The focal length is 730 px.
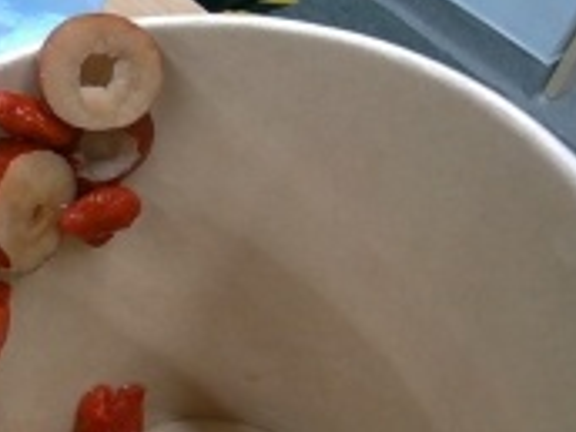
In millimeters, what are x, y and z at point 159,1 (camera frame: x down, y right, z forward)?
(-178, -108, 599)

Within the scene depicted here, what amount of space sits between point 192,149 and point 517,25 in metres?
1.62

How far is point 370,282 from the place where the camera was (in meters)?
0.12

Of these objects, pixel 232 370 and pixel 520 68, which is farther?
pixel 520 68

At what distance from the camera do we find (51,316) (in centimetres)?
12.3

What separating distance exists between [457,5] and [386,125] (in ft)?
5.53

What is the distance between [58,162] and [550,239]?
6.2cm

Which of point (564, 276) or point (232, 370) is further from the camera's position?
point (232, 370)

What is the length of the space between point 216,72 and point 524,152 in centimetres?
4.3

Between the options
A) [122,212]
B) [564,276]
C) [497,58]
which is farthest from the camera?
[497,58]

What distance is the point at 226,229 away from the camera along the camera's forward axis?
0.13 m

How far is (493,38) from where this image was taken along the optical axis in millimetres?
1668

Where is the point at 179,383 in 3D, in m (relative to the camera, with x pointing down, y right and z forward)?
(0.037, -0.024, 0.158)

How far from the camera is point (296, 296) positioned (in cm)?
13.6

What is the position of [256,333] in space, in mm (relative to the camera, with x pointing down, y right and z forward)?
(23, -7, 146)

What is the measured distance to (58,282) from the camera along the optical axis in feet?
0.40

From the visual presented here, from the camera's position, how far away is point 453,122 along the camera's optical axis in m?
0.10

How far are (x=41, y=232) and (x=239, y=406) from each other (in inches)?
3.05

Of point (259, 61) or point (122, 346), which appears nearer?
point (259, 61)

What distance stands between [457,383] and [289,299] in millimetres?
39

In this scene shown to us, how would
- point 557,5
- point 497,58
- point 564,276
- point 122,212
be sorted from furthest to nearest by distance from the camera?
1. point 497,58
2. point 557,5
3. point 122,212
4. point 564,276

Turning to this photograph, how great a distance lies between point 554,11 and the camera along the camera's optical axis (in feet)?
5.12

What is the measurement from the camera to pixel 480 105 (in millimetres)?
94
